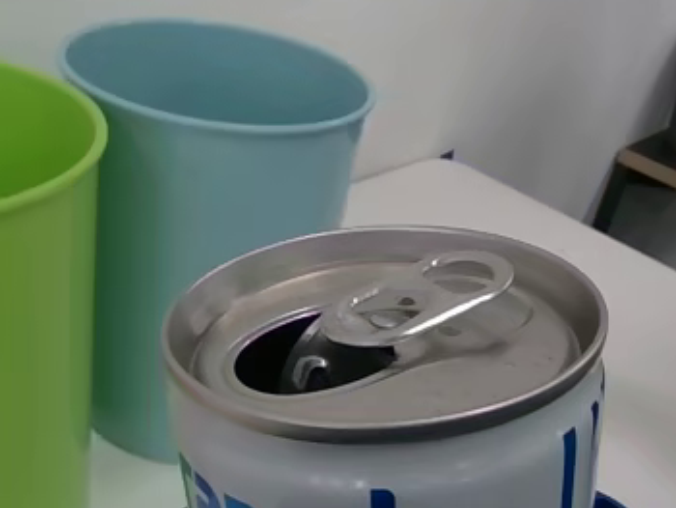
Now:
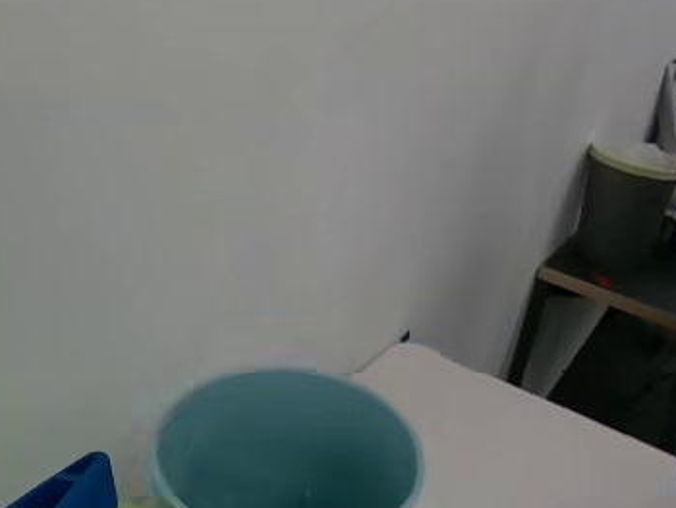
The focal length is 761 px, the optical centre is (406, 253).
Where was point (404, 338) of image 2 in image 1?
[446, 156]
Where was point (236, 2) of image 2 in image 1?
out of view
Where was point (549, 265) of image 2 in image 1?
[632, 149]
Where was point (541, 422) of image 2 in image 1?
[582, 240]
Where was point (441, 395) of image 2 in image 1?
[475, 202]
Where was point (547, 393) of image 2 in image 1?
hidden
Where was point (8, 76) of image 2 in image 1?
out of view
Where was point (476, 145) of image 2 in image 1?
out of view
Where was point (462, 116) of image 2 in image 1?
out of view
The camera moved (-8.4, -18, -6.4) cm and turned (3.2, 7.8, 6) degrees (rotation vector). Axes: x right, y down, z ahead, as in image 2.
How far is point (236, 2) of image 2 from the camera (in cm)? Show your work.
Match in image 1: out of view, so can't triangulate
Depth by eye ≈ 52.5 cm
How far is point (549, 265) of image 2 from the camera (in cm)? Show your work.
Match in image 1: (632, 149)
Lens distortion: small
Without the rotation = (632, 149) rotated by (-3.2, -7.8, -6) degrees = (513, 178)
Parallax in y = 178 - 265 = -87 px
Pixels from centre = 178 - 253 = -75 px
Depth = (focal length * move down - pixels from centre * move ahead) / parallax = (761 * (-18) - (-75) * (-6.4)) / (-87) = (-13698 - 480) / (-87) = -14178 / (-87) = 163.0 cm
